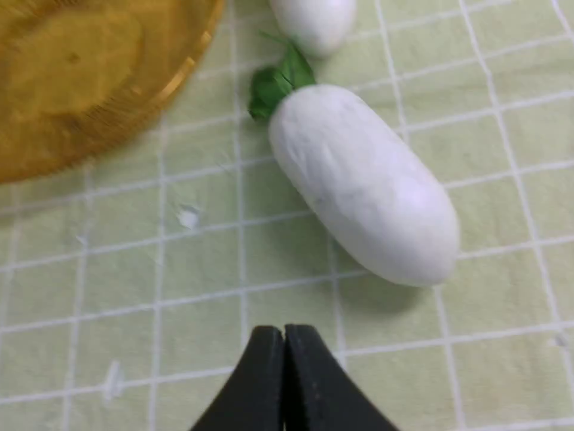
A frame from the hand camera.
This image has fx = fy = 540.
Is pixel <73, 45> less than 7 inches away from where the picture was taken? Nope
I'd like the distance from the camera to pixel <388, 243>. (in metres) 0.235
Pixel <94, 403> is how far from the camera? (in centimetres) 27.1
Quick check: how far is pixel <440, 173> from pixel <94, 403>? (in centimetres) 21.4
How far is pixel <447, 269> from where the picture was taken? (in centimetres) 24.2
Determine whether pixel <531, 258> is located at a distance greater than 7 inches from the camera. Yep
